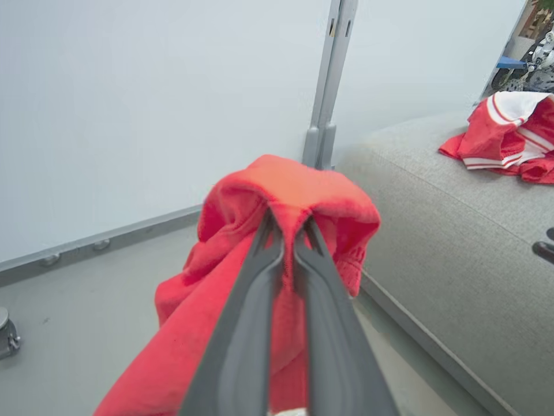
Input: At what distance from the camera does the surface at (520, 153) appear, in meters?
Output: 0.385 meters
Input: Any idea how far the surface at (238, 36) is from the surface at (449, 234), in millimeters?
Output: 499 millimeters
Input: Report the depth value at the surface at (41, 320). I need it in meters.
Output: 0.515 meters
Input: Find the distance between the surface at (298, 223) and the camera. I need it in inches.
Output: 3.7 inches
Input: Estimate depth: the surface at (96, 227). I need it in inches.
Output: 22.7 inches
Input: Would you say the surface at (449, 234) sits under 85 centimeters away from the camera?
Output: yes
